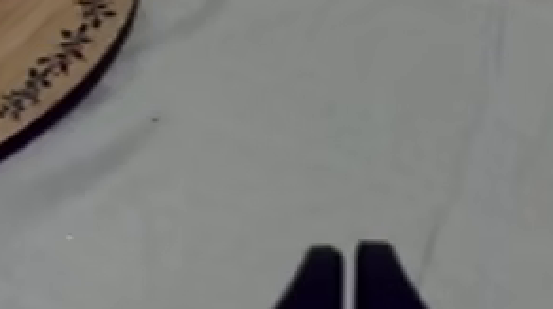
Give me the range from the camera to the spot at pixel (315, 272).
4.1 inches
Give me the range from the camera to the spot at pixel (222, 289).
11.4 inches
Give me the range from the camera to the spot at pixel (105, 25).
14.0 inches
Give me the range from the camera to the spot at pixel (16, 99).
12.8 inches
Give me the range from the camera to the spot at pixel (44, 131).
12.7 inches
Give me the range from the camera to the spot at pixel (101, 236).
11.6 inches
